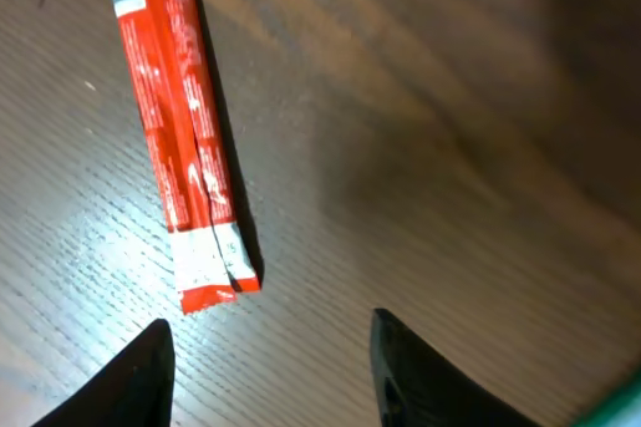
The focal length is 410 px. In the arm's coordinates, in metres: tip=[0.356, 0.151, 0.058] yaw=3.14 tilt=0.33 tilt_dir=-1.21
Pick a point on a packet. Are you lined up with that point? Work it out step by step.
Packet: pixel (184, 142)
Spot straight below the gripper: (283, 266)
Offset right in the picture ≈ -0.037 m
Offset up in the picture ≈ 0.050 m
Picture right, in the arm's axes = (cos(yaw), sin(yaw)) = (cos(3.14), sin(3.14)) = (-1.000, 0.002)
Picture up, in the arm's axes = (-sin(yaw), cos(yaw)) = (-0.002, -1.000)
Move = offset right × picture right + offset up × picture up = -0.037 × (-1.000, 0.002) + 0.050 × (-0.002, -1.000) = (0.037, -0.050) m
New position = tip + move = (0.356, 0.151) + (0.037, -0.050) = (0.393, 0.101) m
Length of the move = √(0.037² + (-0.050)²) = 0.062 m
Lined up (within 0.02 m)? 0.062 ≥ 0.02, so no
